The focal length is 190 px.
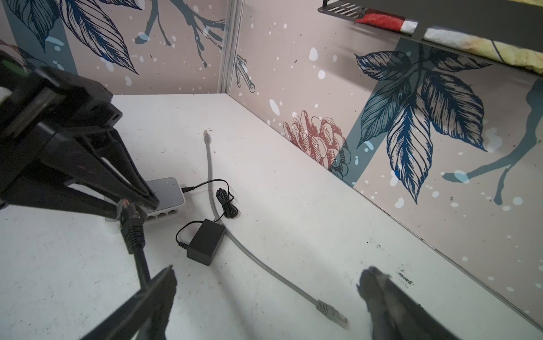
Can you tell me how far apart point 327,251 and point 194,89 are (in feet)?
2.37

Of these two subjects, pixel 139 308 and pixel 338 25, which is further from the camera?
pixel 338 25

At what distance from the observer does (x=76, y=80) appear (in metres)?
0.13

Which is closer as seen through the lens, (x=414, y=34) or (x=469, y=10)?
(x=469, y=10)

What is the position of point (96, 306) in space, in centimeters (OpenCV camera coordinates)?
(-18.7, 14.0, 20.4)

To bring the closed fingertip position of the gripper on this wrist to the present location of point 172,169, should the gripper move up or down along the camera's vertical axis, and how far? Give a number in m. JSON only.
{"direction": "up", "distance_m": 0.045}

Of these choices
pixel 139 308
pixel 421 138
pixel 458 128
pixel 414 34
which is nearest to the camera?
pixel 139 308

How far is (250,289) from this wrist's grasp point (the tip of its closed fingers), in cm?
19.8

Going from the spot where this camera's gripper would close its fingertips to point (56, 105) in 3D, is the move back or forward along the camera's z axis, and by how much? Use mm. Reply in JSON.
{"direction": "forward", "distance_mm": 31}

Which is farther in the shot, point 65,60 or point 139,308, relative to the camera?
point 65,60

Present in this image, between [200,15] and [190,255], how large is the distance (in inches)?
28.03

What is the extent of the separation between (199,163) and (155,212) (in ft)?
0.52

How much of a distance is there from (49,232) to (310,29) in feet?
2.23

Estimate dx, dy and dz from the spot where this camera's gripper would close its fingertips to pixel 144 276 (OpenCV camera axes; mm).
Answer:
(-80, 15, 28)

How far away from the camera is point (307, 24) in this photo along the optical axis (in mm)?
556

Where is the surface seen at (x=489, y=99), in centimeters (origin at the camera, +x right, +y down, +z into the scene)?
(41.8, -12.0, 36.2)

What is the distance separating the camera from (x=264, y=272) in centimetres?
28.3

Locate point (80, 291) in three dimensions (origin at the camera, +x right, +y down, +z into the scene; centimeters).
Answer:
(-20.9, 12.8, 21.0)

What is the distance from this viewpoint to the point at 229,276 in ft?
0.87

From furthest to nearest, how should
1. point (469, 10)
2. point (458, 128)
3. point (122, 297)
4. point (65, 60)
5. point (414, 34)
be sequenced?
1. point (65, 60)
2. point (458, 128)
3. point (414, 34)
4. point (469, 10)
5. point (122, 297)

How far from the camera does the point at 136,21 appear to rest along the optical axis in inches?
21.12

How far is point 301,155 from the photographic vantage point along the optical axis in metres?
0.58

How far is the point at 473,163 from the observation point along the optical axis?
396 mm

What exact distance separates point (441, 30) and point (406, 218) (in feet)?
1.29

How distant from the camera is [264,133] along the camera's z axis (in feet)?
2.02

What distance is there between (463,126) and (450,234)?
232 millimetres

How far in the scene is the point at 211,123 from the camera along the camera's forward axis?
569 millimetres
